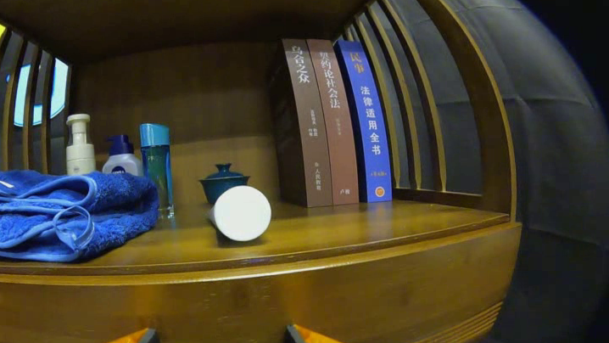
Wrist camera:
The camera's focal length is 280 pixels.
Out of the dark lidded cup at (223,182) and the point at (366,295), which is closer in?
I'd say the point at (366,295).
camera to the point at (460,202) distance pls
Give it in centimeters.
I'd say 27.0 centimeters.
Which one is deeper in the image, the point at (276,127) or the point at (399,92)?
That would be the point at (276,127).
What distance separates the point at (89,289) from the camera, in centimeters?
Close to 9.3 centimeters.
